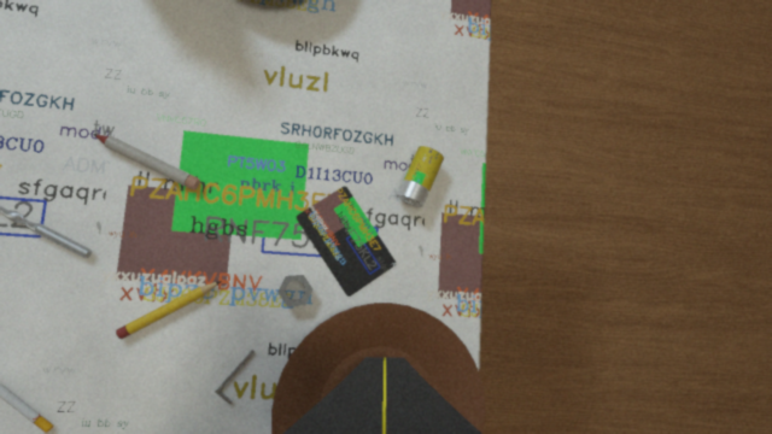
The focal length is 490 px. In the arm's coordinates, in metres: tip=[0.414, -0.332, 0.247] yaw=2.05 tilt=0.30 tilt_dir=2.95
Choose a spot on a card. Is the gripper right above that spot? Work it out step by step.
Card: pixel (346, 240)
Spot straight below the gripper: (327, 312)
Offset right in the picture ≈ 0.015 m
Offset up in the picture ≈ 0.063 m
Picture right, in the arm's axes = (cos(yaw), sin(yaw)) = (cos(2.05), sin(2.05)) = (-0.461, 0.887)
Picture up, in the arm's axes = (-sin(yaw), cos(yaw)) = (-0.887, -0.461)
Move = offset right × picture right + offset up × picture up = 0.015 × (-0.461, 0.887) + 0.063 × (-0.887, -0.461) = (-0.063, -0.016) m
New position = tip + move = (0.414, -0.332) + (-0.063, -0.016) = (0.351, -0.348) m
Distance to move = √((-0.063)² + (-0.016)²) = 0.065 m
Lined up (within 0.02 m)? 0.065 ≥ 0.02, so no
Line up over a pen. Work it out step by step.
Pen: pixel (164, 310)
Spot straight below the gripper: (327, 312)
Offset right in the picture ≈ -0.131 m
Offset up in the picture ≈ 0.003 m
Picture right, in the arm's axes = (cos(yaw), sin(yaw)) = (cos(2.05), sin(2.05)) = (-0.461, 0.887)
Picture up, in the arm's axes = (-sin(yaw), cos(yaw)) = (-0.887, -0.461)
Move = offset right × picture right + offset up × picture up = -0.131 × (-0.461, 0.887) + 0.003 × (-0.887, -0.461) = (0.058, -0.118) m
New position = tip + move = (0.414, -0.332) + (0.058, -0.118) = (0.472, -0.450) m
Distance to move = √(0.058² + (-0.118)²) = 0.131 m
Lined up to begin with (within 0.02 m)? 0.131 ≥ 0.02, so no
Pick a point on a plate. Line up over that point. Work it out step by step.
Plate: pixel (378, 339)
Spot straight below the gripper: (327, 312)
Offset right in the picture ≈ 0.044 m
Offset up in the picture ≈ -0.022 m
Picture right, in the arm's axes = (cos(yaw), sin(yaw)) = (cos(2.05), sin(2.05)) = (-0.461, 0.887)
Picture up, in the arm's axes = (-sin(yaw), cos(yaw)) = (-0.887, -0.461)
Move = offset right × picture right + offset up × picture up = 0.044 × (-0.461, 0.887) + (-0.022) × (-0.887, -0.461) = (-0.001, 0.049) m
New position = tip + move = (0.414, -0.332) + (-0.001, 0.049) = (0.413, -0.283) m
Distance to move = √((-0.001)² + 0.049²) = 0.049 m
Lined up to begin with (within 0.02 m)? 0.049 ≥ 0.02, so no
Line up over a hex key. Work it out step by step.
Hex key: pixel (230, 376)
Spot straight below the gripper: (327, 312)
Offset right in the picture ≈ -0.079 m
Offset up in the picture ≈ -0.052 m
Picture right, in the arm's axes = (cos(yaw), sin(yaw)) = (cos(2.05), sin(2.05)) = (-0.461, 0.887)
Picture up, in the arm's axes = (-sin(yaw), cos(yaw)) = (-0.887, -0.461)
Move = offset right × picture right + offset up × picture up = -0.079 × (-0.461, 0.887) + (-0.052) × (-0.887, -0.461) = (0.083, -0.046) m
New position = tip + move = (0.414, -0.332) + (0.083, -0.046) = (0.497, -0.378) m
Distance to move = √(0.083² + (-0.046)²) = 0.095 m
Lined up to begin with (within 0.02 m)? 0.095 ≥ 0.02, so no
